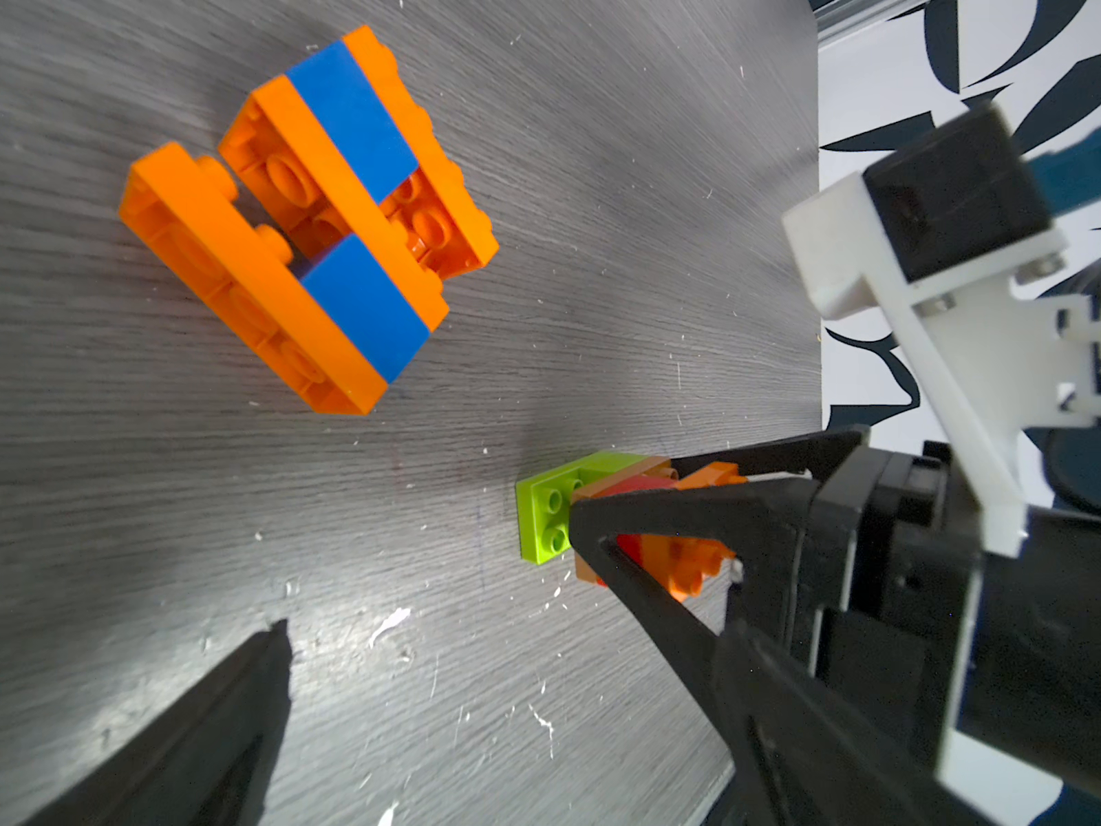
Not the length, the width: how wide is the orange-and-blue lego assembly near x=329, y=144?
76 millimeters

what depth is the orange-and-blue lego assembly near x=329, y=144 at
111 millimeters

